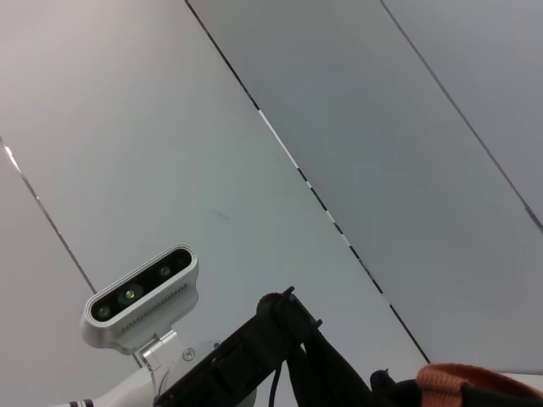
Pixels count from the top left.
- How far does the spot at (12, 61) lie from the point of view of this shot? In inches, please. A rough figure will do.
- roughly 36in
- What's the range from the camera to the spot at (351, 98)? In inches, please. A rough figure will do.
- roughly 32in
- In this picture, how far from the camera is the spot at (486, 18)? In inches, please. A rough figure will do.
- roughly 24in
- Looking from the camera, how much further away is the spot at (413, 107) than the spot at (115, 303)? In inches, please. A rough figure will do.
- roughly 15in
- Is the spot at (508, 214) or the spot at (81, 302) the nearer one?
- the spot at (508, 214)
